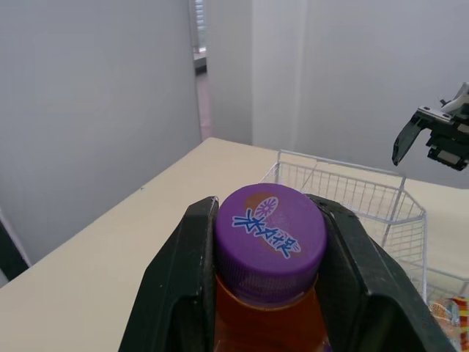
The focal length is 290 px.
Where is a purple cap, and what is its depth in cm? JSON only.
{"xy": [271, 236], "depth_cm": 7.2}
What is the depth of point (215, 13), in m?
0.896
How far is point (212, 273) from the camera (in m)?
0.071
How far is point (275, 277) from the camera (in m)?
0.066
